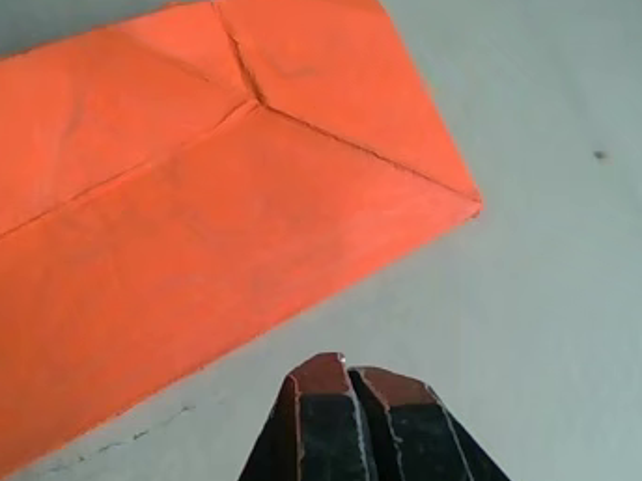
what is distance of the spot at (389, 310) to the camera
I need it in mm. 170
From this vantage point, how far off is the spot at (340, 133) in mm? 181
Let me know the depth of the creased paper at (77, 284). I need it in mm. 150
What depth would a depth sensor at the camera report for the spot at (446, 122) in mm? 205
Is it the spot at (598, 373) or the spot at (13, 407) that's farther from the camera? spot at (598, 373)
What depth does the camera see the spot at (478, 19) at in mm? 230
